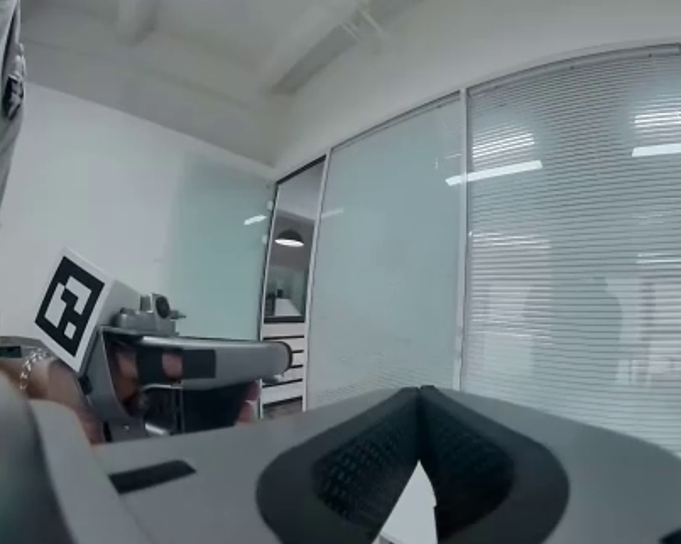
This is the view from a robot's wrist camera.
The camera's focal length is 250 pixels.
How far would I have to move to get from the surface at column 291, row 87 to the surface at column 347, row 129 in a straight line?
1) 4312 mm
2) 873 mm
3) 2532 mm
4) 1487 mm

4

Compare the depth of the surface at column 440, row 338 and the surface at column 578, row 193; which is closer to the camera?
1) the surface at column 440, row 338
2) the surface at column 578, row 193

2

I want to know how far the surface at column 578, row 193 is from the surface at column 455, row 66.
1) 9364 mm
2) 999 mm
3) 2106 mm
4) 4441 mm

2

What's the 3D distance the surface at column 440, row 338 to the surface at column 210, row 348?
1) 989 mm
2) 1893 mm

1

